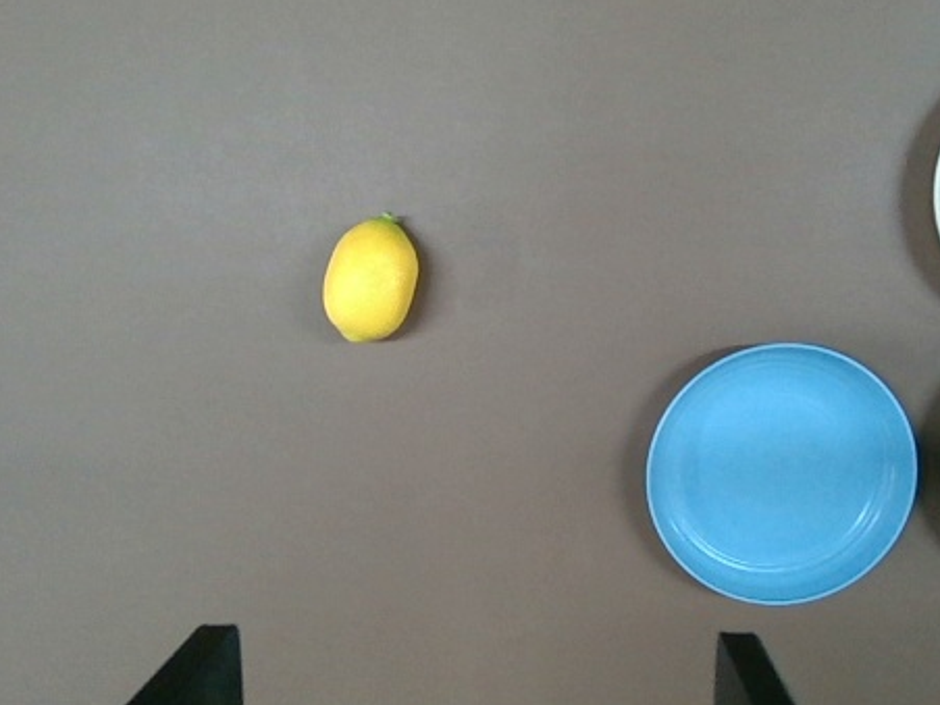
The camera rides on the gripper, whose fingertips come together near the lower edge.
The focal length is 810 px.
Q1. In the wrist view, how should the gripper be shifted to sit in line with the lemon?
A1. Move 97 millimetres to the left and 98 millimetres up to align with the lemon.

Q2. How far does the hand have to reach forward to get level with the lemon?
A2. 393 millimetres along the approach axis.

